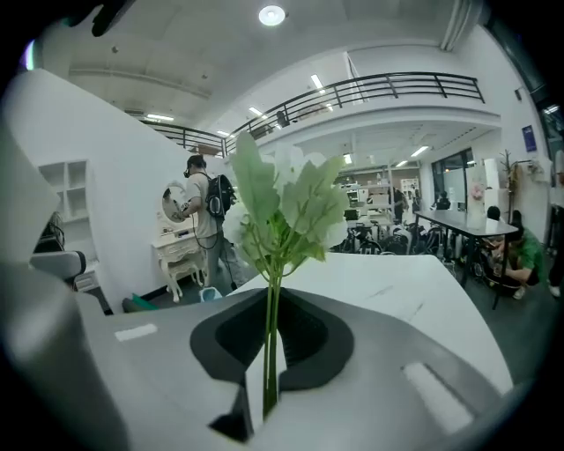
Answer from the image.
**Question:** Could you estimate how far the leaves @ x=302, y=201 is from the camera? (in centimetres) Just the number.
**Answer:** 7.9

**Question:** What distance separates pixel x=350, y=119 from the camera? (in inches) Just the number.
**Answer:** 81.0

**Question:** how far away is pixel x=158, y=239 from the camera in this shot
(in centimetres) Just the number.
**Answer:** 142.0

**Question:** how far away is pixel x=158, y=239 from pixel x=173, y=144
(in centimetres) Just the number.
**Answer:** 150.2

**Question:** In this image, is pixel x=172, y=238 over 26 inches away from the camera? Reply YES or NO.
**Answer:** YES.

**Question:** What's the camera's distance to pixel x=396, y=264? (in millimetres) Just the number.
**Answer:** 398

